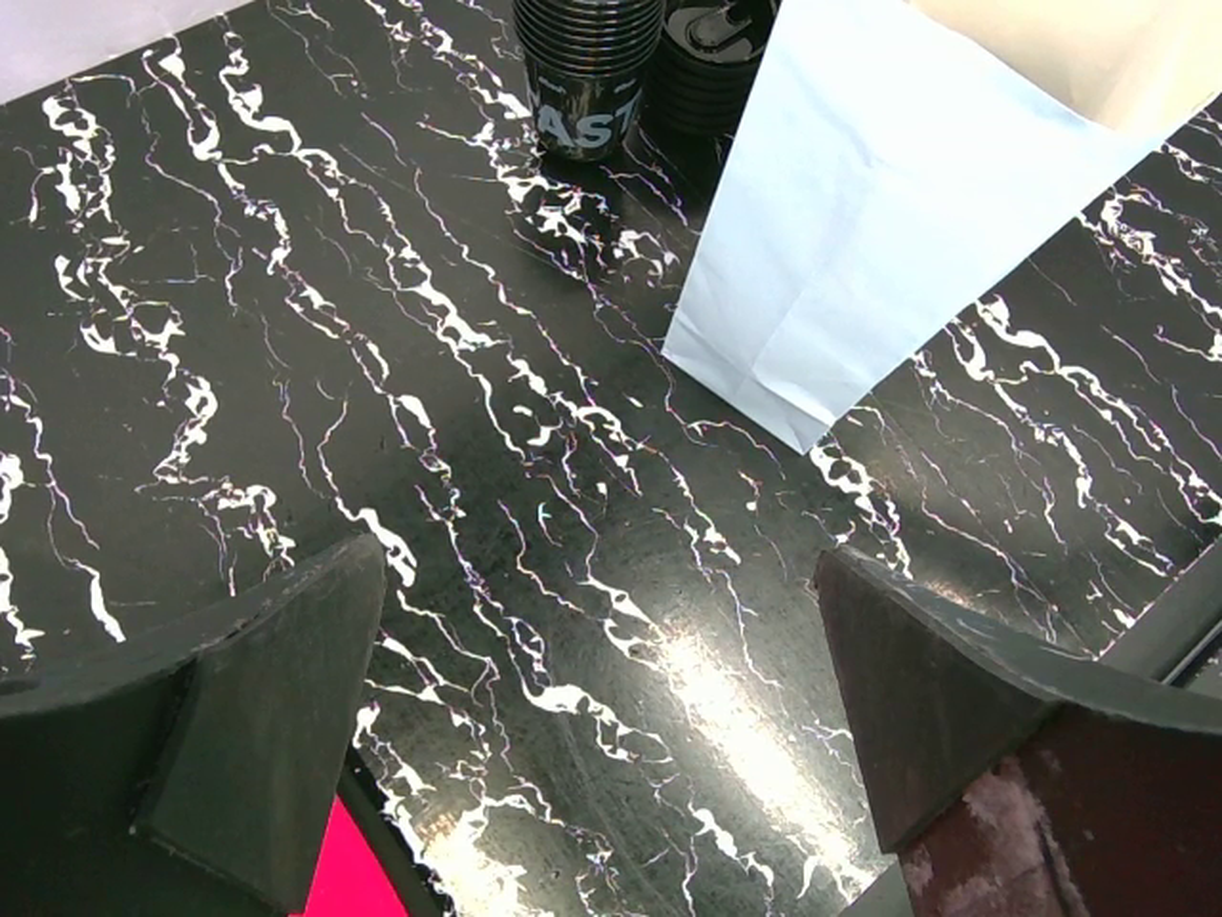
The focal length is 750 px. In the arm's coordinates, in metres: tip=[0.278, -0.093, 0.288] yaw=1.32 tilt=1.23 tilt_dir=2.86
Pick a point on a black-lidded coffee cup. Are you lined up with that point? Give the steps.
Black-lidded coffee cup: at (587, 48)
Spot straight below the gripper: (566, 677)
Offset right in the image ~ -0.003 m
Offset up in the image ~ 0.323 m
Image right, in the arm's axes = (cos(yaw), sin(yaw)) = (cos(1.32), sin(1.32)) = (0.248, 0.969)
Image up, in the arm's axes = (-sin(yaw), cos(yaw)) = (-0.969, 0.248)
Move = offset right * image right + offset up * image up = -0.003 * (0.248, 0.969) + 0.323 * (-0.969, 0.248) = (-0.314, 0.077) m
Target = tip + move = (0.278, -0.093) + (-0.314, 0.077) = (-0.036, -0.016) m
Distance to move = sqrt((-0.314)**2 + 0.077**2) = 0.323 m
Lined up (within 0.02 m)? 0.323 >= 0.02, so no
